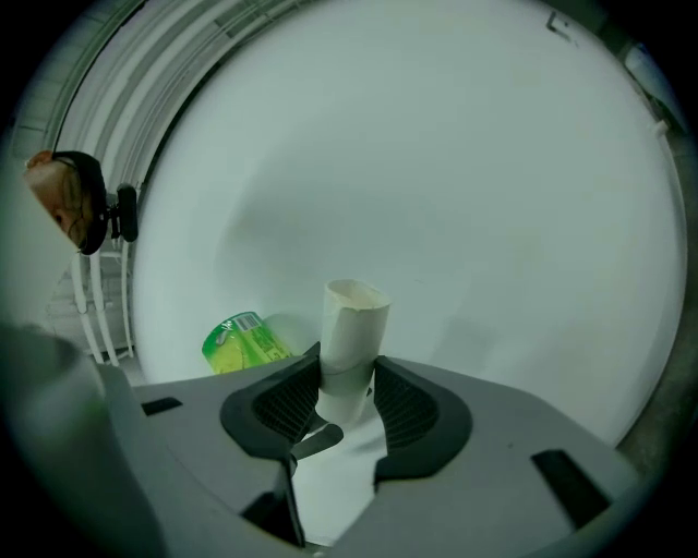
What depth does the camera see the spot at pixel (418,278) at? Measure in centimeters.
16.4 cm.
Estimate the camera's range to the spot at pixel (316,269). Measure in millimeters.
196 mm.
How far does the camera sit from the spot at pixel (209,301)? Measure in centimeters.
26.6 cm.
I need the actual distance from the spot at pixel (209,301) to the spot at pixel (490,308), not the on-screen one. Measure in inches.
17.4 in.
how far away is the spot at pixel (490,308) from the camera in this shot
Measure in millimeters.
142 mm.
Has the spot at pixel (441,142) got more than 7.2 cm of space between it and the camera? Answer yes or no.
Yes.
